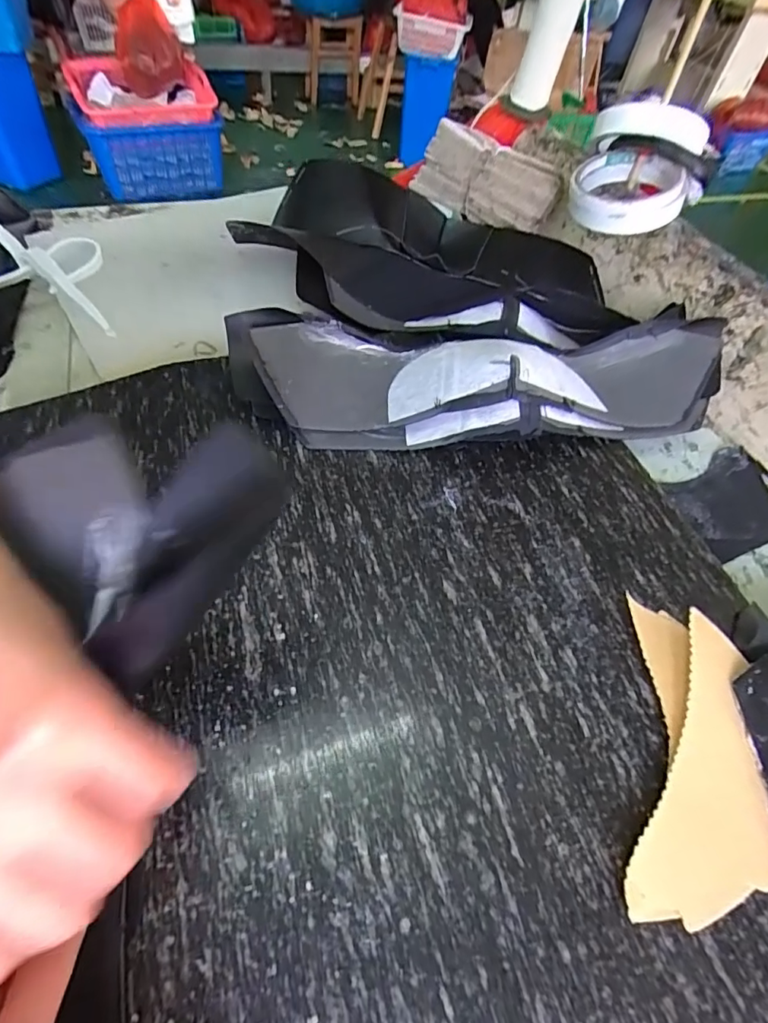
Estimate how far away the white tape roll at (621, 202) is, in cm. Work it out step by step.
Endpoints: (568, 194), (687, 194)
True size ≈ 9.8 cm
Apparent size = 687 - 568 = 119 px
Focal length ≈ 480 px
Distance = focal length · true size / apparent size = 480 · 9.8 / 119 = 39.5 cm
